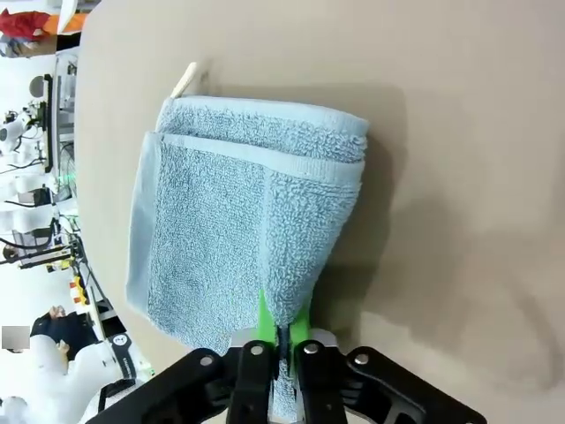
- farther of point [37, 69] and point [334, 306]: Point [37, 69].
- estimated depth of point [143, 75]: 28.1 cm.
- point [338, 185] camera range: 11.2 cm.
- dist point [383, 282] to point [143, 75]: 29.4 cm.
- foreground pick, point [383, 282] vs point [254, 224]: Point [383, 282].
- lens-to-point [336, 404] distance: 7.6 cm.
